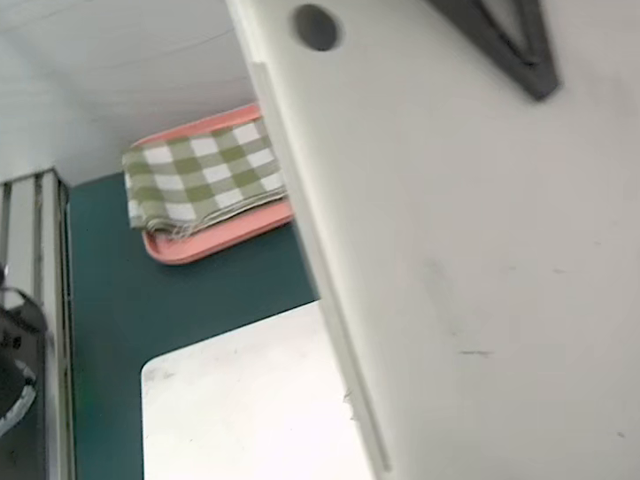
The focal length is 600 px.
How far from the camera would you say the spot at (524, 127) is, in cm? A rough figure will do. 21 centimeters.
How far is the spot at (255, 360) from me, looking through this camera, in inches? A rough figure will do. 20 inches.
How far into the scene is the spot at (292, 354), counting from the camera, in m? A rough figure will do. 0.50 meters.
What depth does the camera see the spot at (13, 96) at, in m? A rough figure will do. 0.71 meters.
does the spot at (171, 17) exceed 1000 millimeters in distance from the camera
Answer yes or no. No.
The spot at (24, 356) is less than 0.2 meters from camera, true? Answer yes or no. No.
